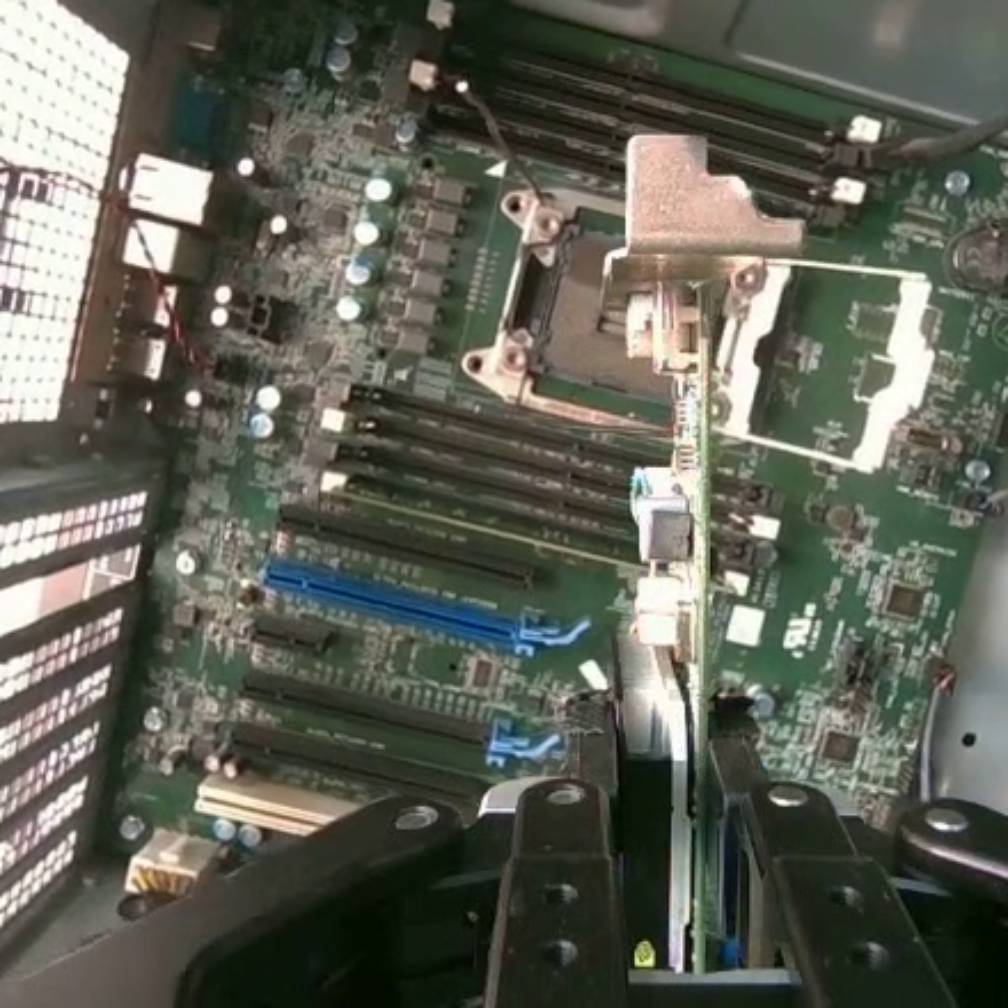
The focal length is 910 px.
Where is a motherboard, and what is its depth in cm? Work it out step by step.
Pixel: (420, 424)
Opposite edges: (186, 383), (972, 554)
Size in the image = √((972 − 186)² + (554 − 383)²) = 804 px
True size ≈ 28.3 cm
Distance from the camera = focal length × true size ÷ size in the image = 910 × 28.3 ÷ 804 = 32.0 cm
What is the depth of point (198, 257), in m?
0.30
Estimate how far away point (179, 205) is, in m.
0.28
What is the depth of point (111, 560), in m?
0.29
